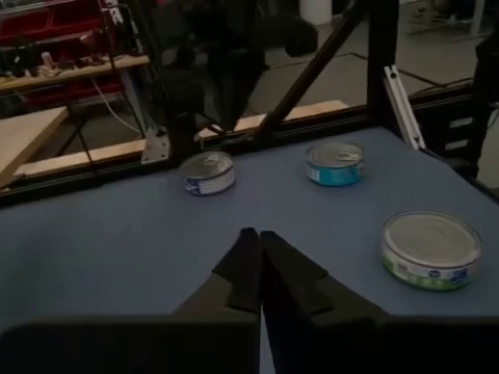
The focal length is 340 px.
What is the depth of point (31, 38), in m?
3.129
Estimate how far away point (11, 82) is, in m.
2.605
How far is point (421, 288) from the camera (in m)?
0.309
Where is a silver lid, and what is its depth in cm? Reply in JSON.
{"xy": [429, 238], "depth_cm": 31.7}
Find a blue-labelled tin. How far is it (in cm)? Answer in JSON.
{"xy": [334, 169], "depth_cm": 46.5}
